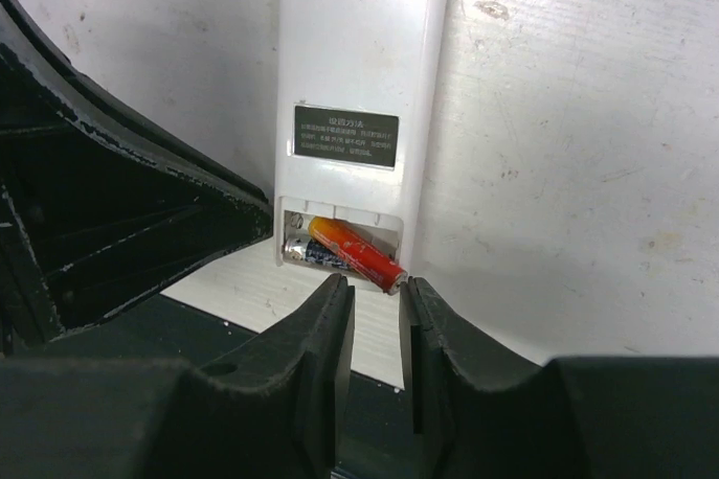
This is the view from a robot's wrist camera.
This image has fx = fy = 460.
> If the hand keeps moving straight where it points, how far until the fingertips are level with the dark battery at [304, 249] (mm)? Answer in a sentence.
Moving straight along its axis, the tool tip reaches the level of the dark battery at [304, 249] after 24 mm.
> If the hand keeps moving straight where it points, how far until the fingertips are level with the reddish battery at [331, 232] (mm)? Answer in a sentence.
Moving straight along its axis, the tool tip reaches the level of the reddish battery at [331, 232] after 24 mm.
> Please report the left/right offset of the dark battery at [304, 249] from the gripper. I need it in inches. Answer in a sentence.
Seen from the wrist camera, the dark battery at [304, 249] is offset from the fingertips by 1.1 in to the left.
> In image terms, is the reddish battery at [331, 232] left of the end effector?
Yes
